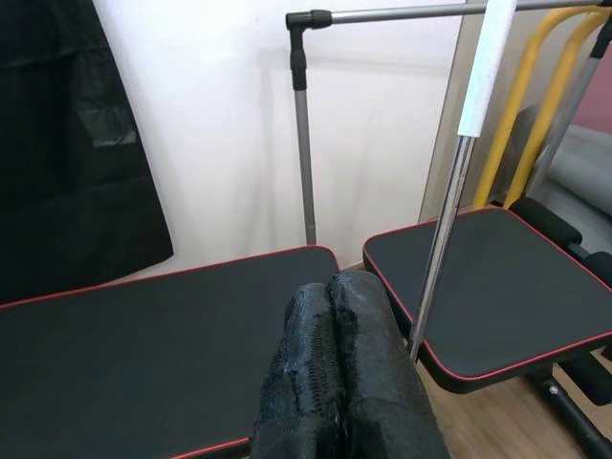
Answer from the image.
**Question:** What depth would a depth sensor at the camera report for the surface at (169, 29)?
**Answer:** about 0.59 m

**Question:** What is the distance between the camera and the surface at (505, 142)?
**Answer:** about 1.06 m

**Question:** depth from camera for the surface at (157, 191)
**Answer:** about 0.73 m

